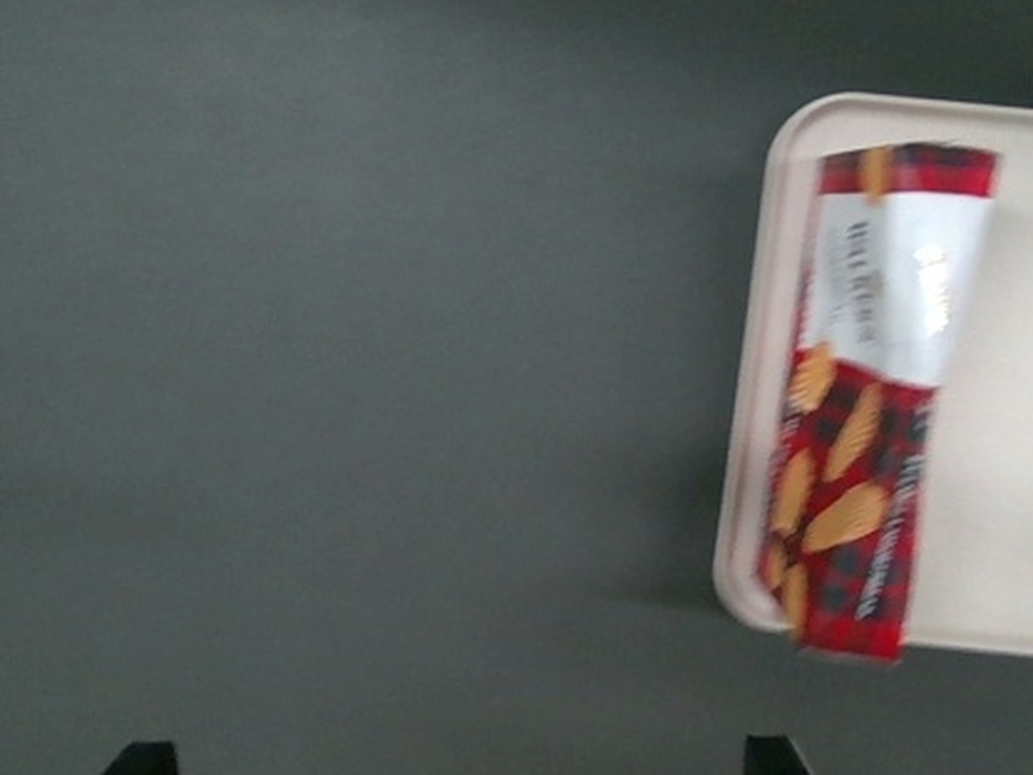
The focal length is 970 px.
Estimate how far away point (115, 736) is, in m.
0.536
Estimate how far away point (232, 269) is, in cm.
48.1
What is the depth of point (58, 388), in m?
0.498
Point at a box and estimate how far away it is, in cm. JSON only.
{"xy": [867, 391], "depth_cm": 39.2}
